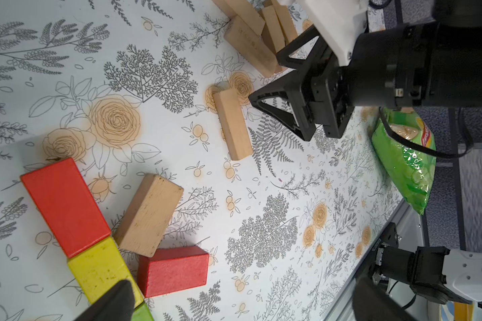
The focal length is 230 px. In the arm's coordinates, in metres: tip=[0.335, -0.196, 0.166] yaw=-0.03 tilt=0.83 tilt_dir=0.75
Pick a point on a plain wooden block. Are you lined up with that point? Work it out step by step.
Plain wooden block: pixel (152, 206)
Going straight down, the gripper lands at: (152, 235)
Error right in the picture ≈ -0.001 m
Error up in the picture ≈ 0.022 m
Picture right, in the arm's axes = (cos(yaw), sin(yaw)) = (cos(-0.03), sin(-0.03)) = (1.000, -0.030)
Picture up, in the arm's axes = (-sin(yaw), cos(yaw)) = (0.030, 1.000)
Move = error right × picture right + error up × picture up = -0.001 × (1.000, -0.030) + 0.022 × (0.030, 1.000) = (0.000, 0.022) m
Target = tip + move = (0.335, -0.196) + (0.000, 0.022) = (0.335, -0.174) m
Length of the move = √(0.000² + 0.022²) = 0.022 m
Lined up (within 0.02 m)? 0.022 ≥ 0.02, so no
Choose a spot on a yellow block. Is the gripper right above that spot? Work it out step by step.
Yellow block: pixel (99, 268)
Going straight down, the gripper lands at: (152, 235)
Error right in the picture ≈ -0.037 m
Error up in the picture ≈ -0.017 m
Picture right, in the arm's axes = (cos(yaw), sin(yaw)) = (cos(-0.03), sin(-0.03)) = (1.000, -0.030)
Picture up, in the arm's axes = (-sin(yaw), cos(yaw)) = (0.030, 1.000)
Move = error right × picture right + error up × picture up = -0.037 × (1.000, -0.030) + (-0.017) × (0.030, 1.000) = (-0.038, -0.016) m
Target = tip + move = (0.335, -0.196) + (-0.038, -0.016) = (0.297, -0.212) m
Length of the move = √((-0.038)² + (-0.016)²) = 0.041 m
Lined up (within 0.02 m)? 0.041 ≥ 0.02, so no
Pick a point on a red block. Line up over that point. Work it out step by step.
Red block: pixel (56, 187)
Going straight down, the gripper lands at: (152, 235)
Error right in the picture ≈ -0.063 m
Error up in the picture ≈ 0.039 m
Picture right, in the arm's axes = (cos(yaw), sin(yaw)) = (cos(-0.03), sin(-0.03)) = (1.000, -0.030)
Picture up, in the arm's axes = (-sin(yaw), cos(yaw)) = (0.030, 1.000)
Move = error right × picture right + error up × picture up = -0.063 × (1.000, -0.030) + 0.039 × (0.030, 1.000) = (-0.062, 0.041) m
Target = tip + move = (0.335, -0.196) + (-0.062, 0.041) = (0.273, -0.155) m
Length of the move = √((-0.062)² + 0.041²) = 0.074 m
Lined up before the move (within 0.02 m)? 0.074 ≥ 0.02, so no
